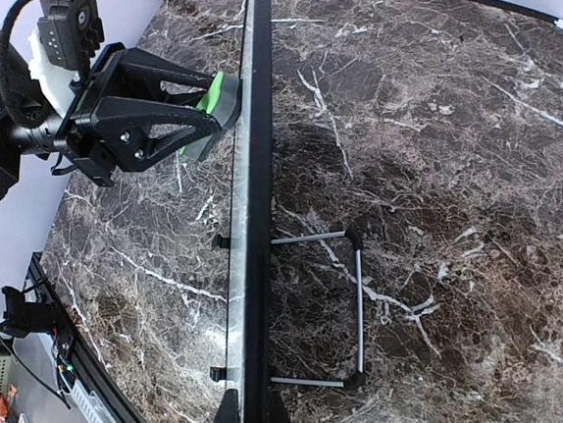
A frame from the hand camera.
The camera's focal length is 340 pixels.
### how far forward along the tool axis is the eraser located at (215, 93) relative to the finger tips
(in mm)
156 millimetres

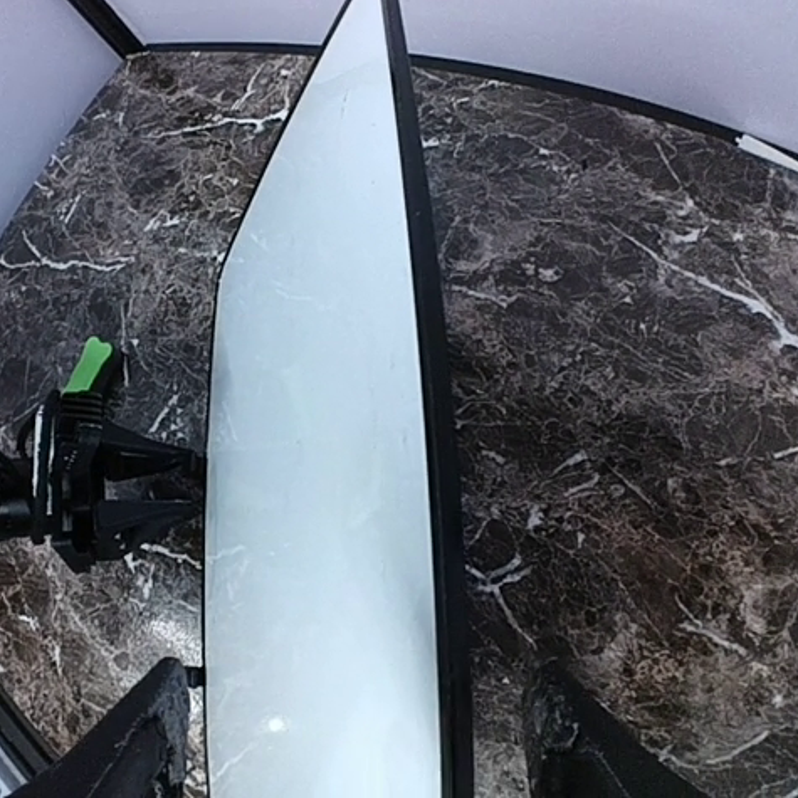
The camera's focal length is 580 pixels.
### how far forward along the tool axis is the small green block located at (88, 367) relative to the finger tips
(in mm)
369 millimetres

